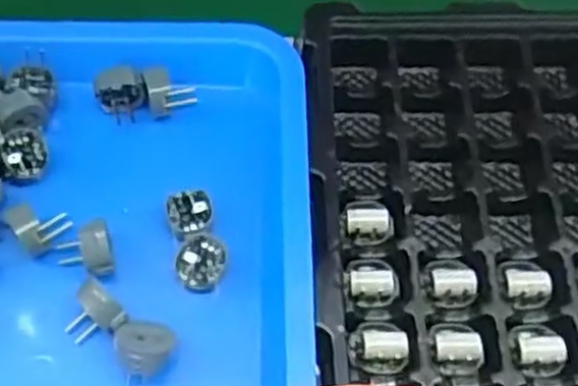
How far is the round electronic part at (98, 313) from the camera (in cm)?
37.0
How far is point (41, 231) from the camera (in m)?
0.383
